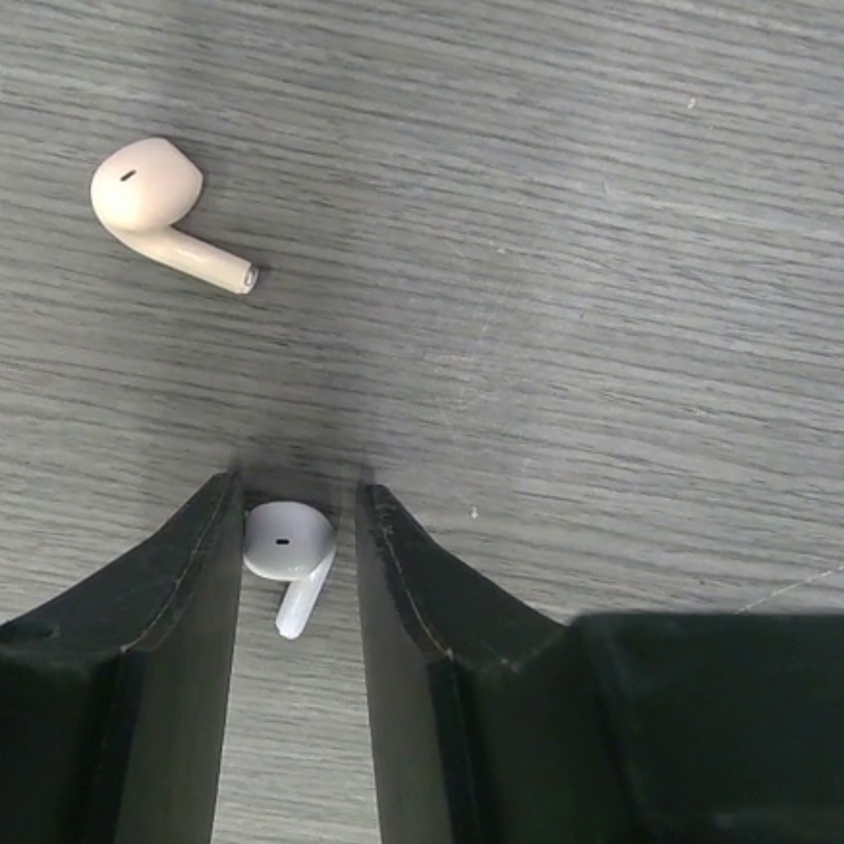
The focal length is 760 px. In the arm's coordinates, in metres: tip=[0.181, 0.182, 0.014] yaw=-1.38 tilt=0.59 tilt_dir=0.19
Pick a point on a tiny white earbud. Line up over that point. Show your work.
Tiny white earbud: pixel (292, 539)
Where the gripper would land: (295, 505)
Gap right in the picture ≈ -0.001 m
Gap up in the picture ≈ -0.005 m
Picture right, in the arm's axes = (cos(yaw), sin(yaw)) = (cos(-1.38), sin(-1.38)) = (0.190, -0.982)
Picture up, in the arm's axes = (-sin(yaw), cos(yaw)) = (0.982, 0.190)
Move = gap right × picture right + gap up × picture up = -0.001 × (0.190, -0.982) + (-0.005) × (0.982, 0.190) = (-0.005, 0.000) m
Target = tip + move = (0.181, 0.182) + (-0.005, 0.000) = (0.176, 0.182) m
Distance to move = √((-0.005)² + 0.000²) = 0.005 m
Lined up to begin with (within 0.02 m)? 0.005 < 0.02, so yes
